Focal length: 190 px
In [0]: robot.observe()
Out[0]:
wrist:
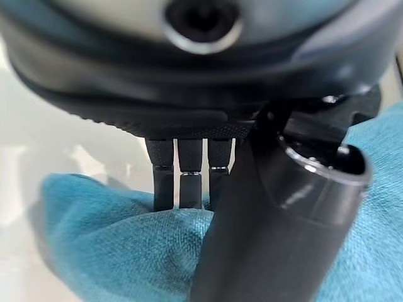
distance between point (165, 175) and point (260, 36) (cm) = 10.4
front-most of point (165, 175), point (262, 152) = point (262, 152)
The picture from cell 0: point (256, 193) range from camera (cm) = 6.4
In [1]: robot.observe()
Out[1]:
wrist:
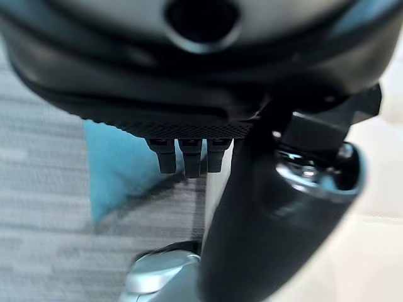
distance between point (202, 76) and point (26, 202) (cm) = 77.5
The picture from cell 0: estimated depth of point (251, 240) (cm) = 6.6
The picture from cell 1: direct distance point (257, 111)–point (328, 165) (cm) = 2.8
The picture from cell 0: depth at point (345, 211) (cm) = 5.7
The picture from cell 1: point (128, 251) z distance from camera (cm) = 57.9
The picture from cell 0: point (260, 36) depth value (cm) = 4.5
